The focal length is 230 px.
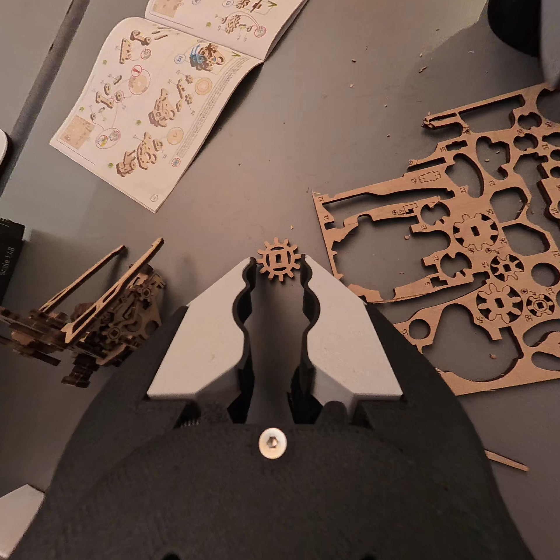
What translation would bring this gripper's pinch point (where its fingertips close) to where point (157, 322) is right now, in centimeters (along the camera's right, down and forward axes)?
(-8.2, 4.3, 0.6)

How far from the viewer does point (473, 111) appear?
6.10 inches

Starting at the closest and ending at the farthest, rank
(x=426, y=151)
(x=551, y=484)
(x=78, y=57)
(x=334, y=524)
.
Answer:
(x=334, y=524) → (x=551, y=484) → (x=426, y=151) → (x=78, y=57)

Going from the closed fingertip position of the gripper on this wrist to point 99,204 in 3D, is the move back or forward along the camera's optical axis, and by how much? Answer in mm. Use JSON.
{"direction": "forward", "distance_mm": 40}

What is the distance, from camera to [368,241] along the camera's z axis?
0.496 feet

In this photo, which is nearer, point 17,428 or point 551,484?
point 551,484

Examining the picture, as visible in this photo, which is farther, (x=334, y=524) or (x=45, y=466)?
(x=45, y=466)

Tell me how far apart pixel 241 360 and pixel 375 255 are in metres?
0.112

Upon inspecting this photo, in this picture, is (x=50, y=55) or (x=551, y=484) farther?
(x=50, y=55)

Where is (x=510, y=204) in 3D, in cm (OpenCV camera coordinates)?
(13.8, -4.5, 14.0)

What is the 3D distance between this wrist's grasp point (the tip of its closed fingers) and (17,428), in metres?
0.221

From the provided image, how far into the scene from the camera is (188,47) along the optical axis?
198 mm

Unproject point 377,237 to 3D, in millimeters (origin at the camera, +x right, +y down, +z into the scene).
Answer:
(62, -27, 151)

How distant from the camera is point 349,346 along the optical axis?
0.077m

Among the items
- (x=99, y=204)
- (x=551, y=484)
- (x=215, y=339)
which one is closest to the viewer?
(x=215, y=339)

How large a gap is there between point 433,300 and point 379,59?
0.181m

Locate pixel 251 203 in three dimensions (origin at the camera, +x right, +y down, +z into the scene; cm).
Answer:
(-2.1, -5.6, 17.1)

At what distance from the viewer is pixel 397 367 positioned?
0.070m

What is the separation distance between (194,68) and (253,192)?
0.121m

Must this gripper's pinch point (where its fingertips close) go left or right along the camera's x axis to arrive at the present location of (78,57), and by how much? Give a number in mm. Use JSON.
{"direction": "left", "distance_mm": 199}

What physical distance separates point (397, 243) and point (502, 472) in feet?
0.422

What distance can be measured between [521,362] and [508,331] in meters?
0.016

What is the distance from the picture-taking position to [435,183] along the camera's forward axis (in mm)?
147

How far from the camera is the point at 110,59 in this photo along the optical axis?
0.209 m

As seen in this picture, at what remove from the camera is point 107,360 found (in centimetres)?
12.7

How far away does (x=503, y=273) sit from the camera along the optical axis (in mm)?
131

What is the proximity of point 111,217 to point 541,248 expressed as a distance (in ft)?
0.956
